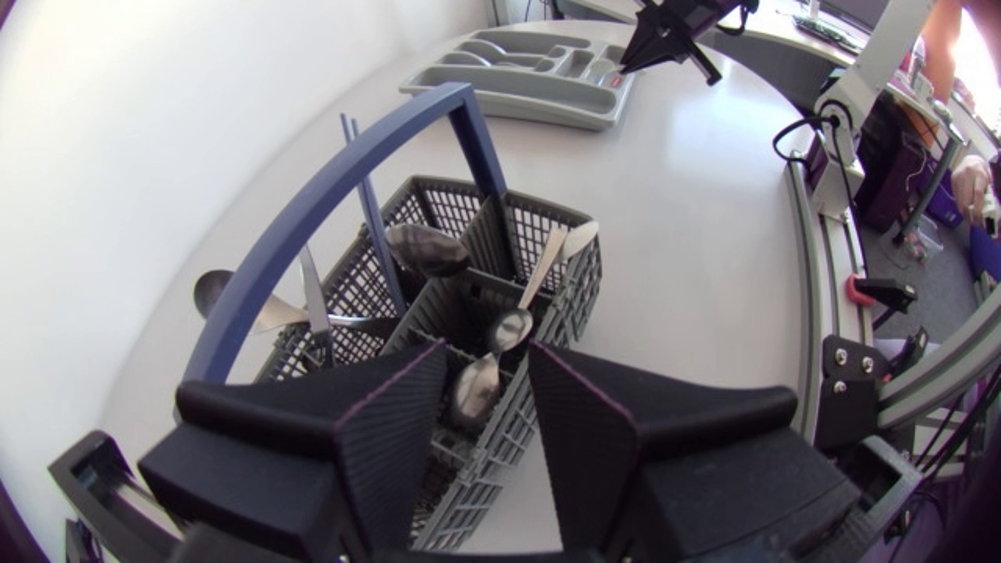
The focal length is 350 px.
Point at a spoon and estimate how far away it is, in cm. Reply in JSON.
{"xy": [429, 251], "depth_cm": 16.8}
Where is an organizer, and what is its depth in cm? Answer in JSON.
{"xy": [543, 77], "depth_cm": 49.1}
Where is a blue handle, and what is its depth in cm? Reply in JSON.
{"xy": [449, 100], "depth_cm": 16.2}
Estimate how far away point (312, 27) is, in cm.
59.7
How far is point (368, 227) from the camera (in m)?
0.242
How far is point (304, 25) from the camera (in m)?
0.579
